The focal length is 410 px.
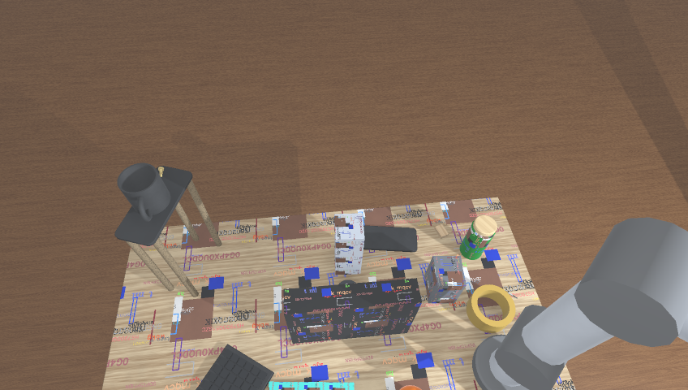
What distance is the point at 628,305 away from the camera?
18.87 inches

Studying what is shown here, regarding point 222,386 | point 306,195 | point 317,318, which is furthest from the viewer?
point 306,195

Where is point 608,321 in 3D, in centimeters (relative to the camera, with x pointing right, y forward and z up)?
(33.6, 51.9, -16.1)

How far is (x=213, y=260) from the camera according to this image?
108.6 cm

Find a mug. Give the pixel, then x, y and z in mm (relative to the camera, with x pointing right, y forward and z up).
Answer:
(148, 197), at (-370, 772, -4)

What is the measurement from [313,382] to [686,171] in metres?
2.237

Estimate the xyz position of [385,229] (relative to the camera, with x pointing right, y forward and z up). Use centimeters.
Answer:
(11.7, 114.1, -9.7)

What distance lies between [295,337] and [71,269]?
1.302 m

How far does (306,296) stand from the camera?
820 mm

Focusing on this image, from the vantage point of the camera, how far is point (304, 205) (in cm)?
192.4

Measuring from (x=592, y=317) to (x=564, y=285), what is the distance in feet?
4.412

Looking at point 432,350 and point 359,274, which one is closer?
point 432,350

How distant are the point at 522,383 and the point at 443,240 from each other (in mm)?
424

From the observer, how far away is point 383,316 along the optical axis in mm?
865

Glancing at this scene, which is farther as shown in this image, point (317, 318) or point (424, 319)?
point (424, 319)

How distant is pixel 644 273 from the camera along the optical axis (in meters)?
0.468

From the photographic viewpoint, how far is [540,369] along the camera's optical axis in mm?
713

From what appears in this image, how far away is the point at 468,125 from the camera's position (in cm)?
224.5

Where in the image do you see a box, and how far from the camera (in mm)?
(351, 309), 812 mm
